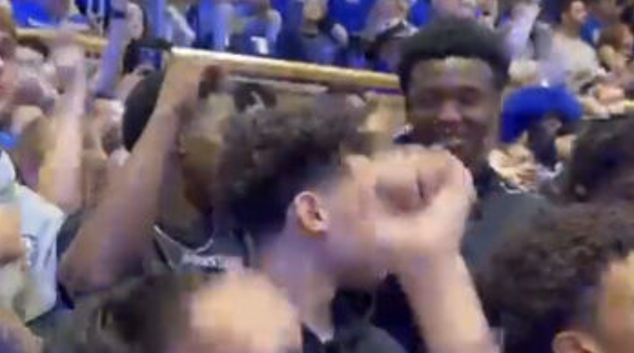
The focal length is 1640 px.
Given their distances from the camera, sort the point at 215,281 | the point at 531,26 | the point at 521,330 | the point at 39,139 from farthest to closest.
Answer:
the point at 531,26 > the point at 39,139 > the point at 521,330 > the point at 215,281

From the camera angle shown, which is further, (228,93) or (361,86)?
(361,86)

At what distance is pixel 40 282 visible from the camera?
2.30m

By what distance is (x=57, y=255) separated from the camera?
239cm

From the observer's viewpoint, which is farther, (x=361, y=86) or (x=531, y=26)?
(x=531, y=26)

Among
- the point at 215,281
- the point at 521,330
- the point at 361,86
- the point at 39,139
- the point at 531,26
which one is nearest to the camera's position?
the point at 215,281

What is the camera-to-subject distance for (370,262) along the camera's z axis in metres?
1.82

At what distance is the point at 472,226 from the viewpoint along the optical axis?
2.39m

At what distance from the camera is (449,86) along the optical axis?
260cm

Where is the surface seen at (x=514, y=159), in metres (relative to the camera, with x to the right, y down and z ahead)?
(0.41, -0.03, 3.42)

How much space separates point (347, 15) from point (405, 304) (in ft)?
17.7

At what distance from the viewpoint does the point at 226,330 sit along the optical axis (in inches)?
50.7

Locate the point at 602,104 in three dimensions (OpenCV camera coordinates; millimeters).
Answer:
(676, -170, 3971)

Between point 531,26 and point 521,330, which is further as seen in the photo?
point 531,26

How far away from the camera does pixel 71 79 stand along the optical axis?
3171 millimetres

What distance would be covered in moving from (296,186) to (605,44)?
19.7 feet

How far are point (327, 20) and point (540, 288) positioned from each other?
17.6 ft

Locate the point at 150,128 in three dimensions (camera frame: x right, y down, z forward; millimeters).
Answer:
(-232, -67, 2277)

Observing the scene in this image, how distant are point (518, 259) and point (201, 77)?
24.7 inches

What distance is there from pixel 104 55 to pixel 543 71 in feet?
9.42

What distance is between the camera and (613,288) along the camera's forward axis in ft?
6.46

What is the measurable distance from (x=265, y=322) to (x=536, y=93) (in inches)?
110

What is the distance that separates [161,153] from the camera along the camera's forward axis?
2.23 meters
